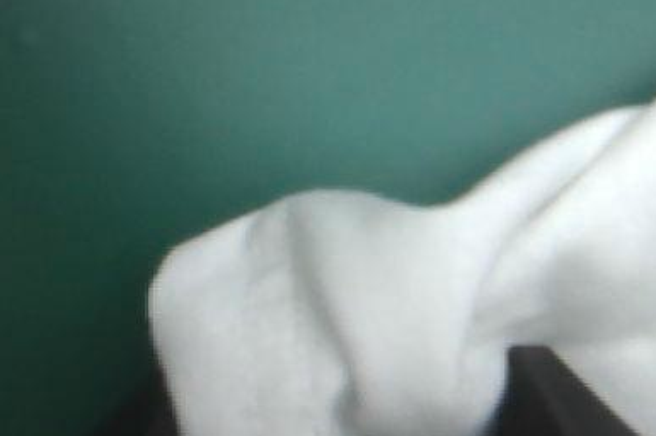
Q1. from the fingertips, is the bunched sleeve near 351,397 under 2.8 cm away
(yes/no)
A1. yes

